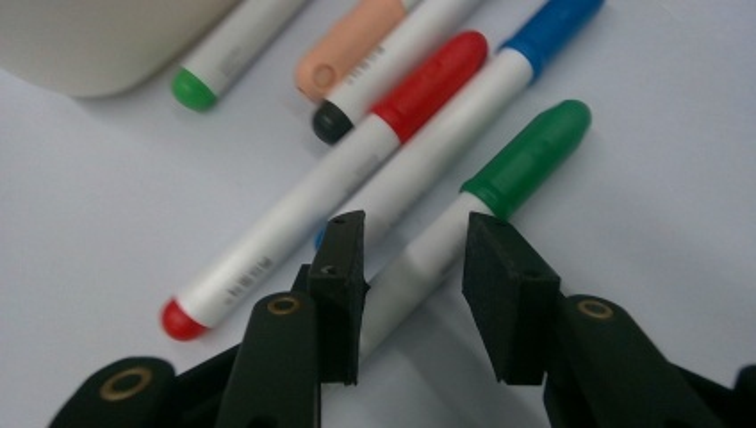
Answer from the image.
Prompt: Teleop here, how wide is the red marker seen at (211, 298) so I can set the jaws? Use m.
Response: ~0.013 metres

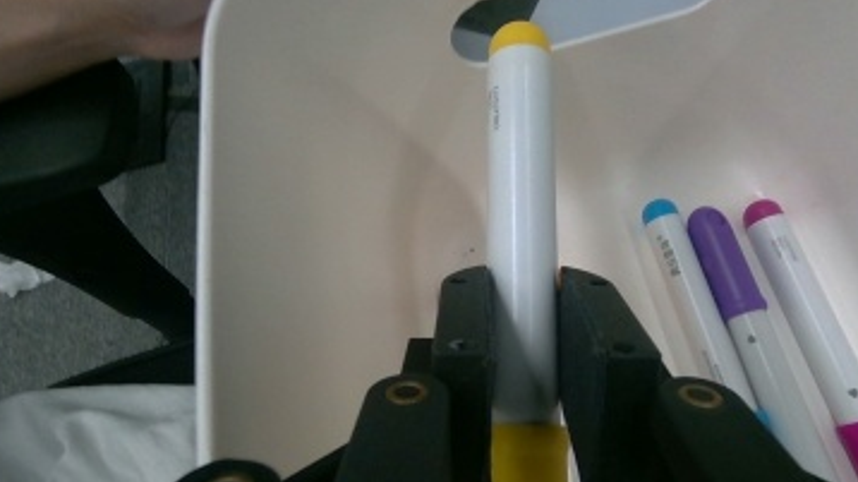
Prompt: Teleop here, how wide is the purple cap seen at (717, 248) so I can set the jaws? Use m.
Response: ~0.014 metres

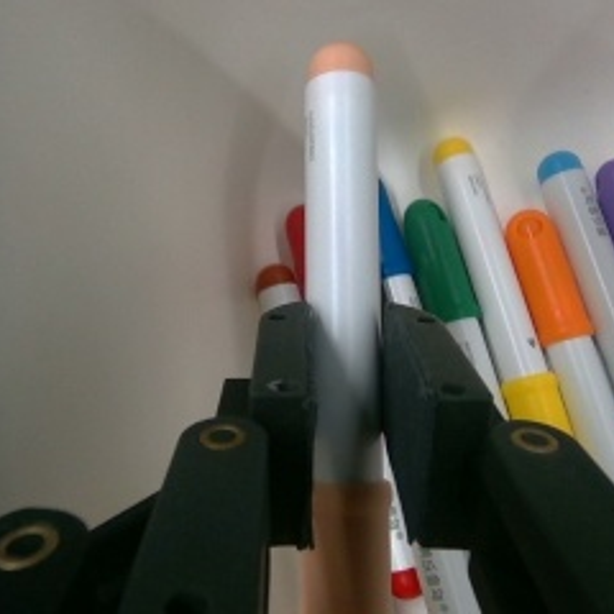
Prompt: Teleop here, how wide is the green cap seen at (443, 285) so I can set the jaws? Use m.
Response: ~0.016 metres

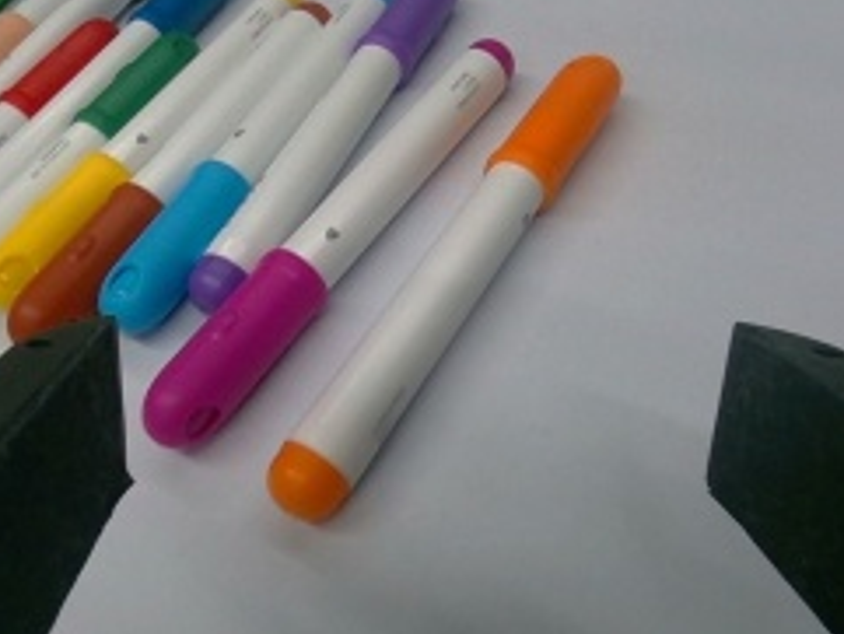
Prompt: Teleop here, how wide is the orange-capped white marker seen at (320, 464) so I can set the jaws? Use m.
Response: ~0.013 metres

